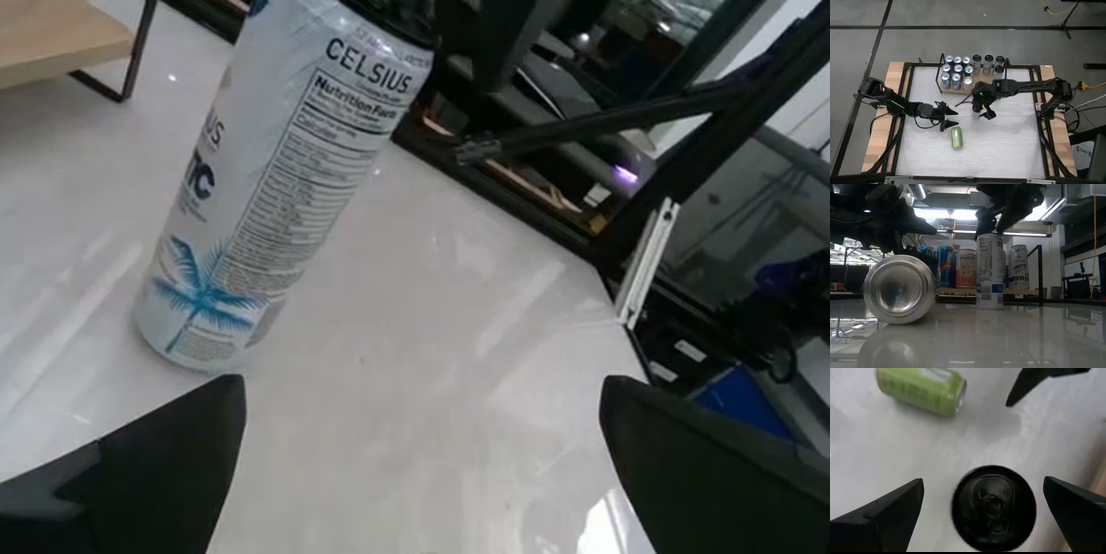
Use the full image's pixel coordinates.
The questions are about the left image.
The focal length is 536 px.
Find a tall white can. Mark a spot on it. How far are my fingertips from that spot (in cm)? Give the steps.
Where the fingertips would meet: at (419, 397), depth ≈ 11.0 cm
Tall white can: at (272, 183), depth ≈ 16.4 cm
Forward = object depth - fingertip depth = 16.4 - 11.0 = 5.4 cm
Right of the fingertips ≈ -4.1 cm
Down from the fingertips ≈ -5.6 cm
Total distance = sqrt(forward^2 + right^2 + down^2) = sqrt(5.4^2 + (-4.1)^2 + (-5.6)^2) = 8.8 cm
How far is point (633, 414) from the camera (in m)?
0.095
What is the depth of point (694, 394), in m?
0.720
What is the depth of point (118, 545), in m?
0.064
